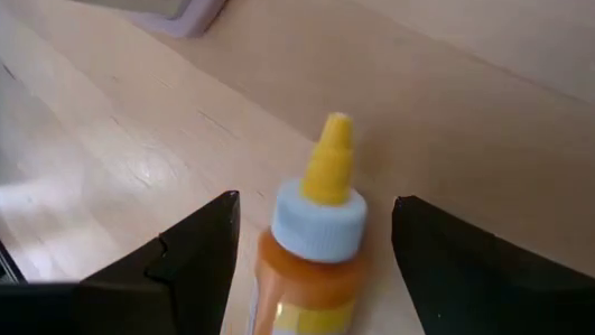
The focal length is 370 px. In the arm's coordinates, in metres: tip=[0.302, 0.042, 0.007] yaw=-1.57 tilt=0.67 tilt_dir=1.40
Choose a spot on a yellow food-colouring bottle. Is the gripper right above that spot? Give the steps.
Yellow food-colouring bottle: at (309, 262)
Spot straight below the gripper: (319, 205)
Error right in the picture ~ 0.002 m
Error up in the picture ~ -0.016 m
Picture right, in the arm's axes = (cos(yaw), sin(yaw)) = (cos(-1.57), sin(-1.57)) = (0.001, -1.000)
Picture up, in the arm's axes = (-sin(yaw), cos(yaw)) = (1.000, 0.001)
Move = error right * picture right + error up * picture up = 0.002 * (0.001, -1.000) + (-0.016) * (1.000, 0.001) = (-0.016, -0.002) m
New position = tip + move = (0.302, 0.042) + (-0.016, -0.002) = (0.286, 0.040) m
Distance to move = sqrt((-0.016)**2 + (-0.002)**2) = 0.016 m
Lined up (within 0.02 m)? 0.016 < 0.02, so yes
